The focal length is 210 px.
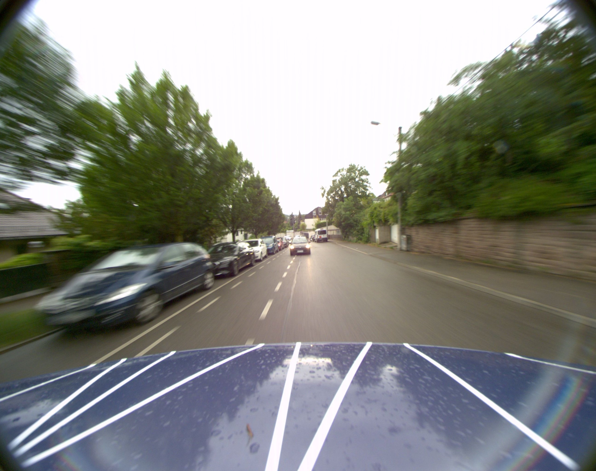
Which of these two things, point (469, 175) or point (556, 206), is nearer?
point (556, 206)

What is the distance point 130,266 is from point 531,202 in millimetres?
11526

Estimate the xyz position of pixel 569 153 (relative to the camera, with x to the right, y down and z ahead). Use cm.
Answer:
(1505, -468, 1165)

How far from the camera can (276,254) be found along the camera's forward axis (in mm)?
19907

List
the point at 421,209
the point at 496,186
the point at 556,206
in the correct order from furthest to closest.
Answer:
1. the point at 421,209
2. the point at 496,186
3. the point at 556,206

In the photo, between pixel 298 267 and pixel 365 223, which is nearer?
pixel 298 267

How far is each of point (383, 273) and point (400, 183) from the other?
6.86 metres

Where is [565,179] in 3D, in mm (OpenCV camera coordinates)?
(9450, -2073, 7412)

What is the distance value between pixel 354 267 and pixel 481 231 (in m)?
5.06

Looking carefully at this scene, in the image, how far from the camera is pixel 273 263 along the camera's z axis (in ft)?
43.5

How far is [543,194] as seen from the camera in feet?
20.1

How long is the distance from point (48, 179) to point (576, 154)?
22763 millimetres

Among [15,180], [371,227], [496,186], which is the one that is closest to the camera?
[15,180]

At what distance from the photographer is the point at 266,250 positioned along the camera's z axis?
54.6ft

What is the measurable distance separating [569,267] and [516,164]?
28.4 ft

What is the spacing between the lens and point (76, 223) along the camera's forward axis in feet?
38.8

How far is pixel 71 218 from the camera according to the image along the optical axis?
12.5 metres

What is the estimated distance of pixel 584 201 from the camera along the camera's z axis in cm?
674

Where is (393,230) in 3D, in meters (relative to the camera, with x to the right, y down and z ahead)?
(9.50, -0.74, 21.04)

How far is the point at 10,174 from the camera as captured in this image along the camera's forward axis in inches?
187

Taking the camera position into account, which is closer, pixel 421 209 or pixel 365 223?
pixel 421 209

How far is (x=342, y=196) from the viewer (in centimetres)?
3380

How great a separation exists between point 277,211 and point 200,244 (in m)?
9.42
